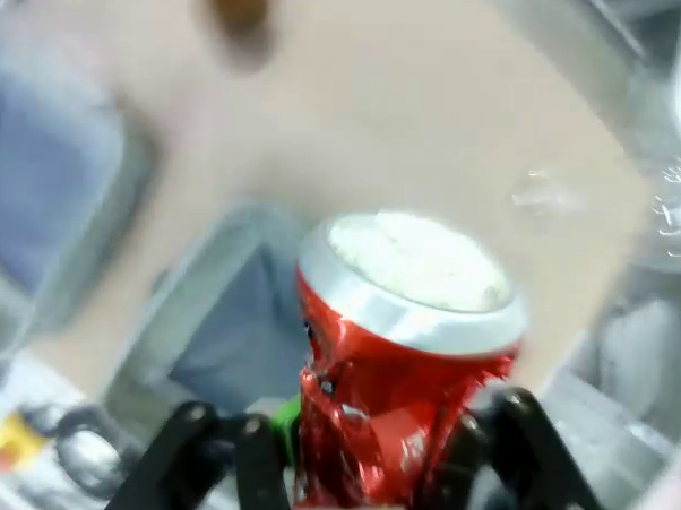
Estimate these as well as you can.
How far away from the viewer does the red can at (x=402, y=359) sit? 10 cm
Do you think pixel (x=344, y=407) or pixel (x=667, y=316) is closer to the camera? Pixel (x=344, y=407)
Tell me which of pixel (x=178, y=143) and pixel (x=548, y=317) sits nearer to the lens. Pixel (x=178, y=143)
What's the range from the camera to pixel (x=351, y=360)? 10 cm
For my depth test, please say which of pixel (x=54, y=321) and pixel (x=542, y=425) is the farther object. Pixel (x=54, y=321)
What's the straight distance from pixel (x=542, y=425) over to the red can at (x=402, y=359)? 5 cm
